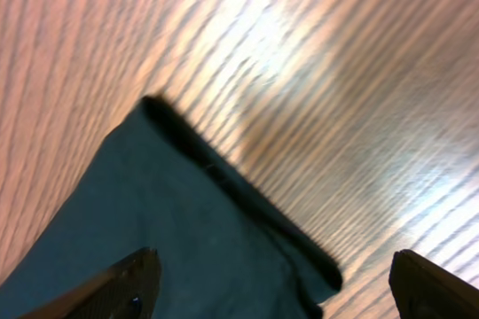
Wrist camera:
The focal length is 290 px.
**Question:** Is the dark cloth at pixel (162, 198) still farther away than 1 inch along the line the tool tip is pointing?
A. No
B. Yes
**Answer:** B

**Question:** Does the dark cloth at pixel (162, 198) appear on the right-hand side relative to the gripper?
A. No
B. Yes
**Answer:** A

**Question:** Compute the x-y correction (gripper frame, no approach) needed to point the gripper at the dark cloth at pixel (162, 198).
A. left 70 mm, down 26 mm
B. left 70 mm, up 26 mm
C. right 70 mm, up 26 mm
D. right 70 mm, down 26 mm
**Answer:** A

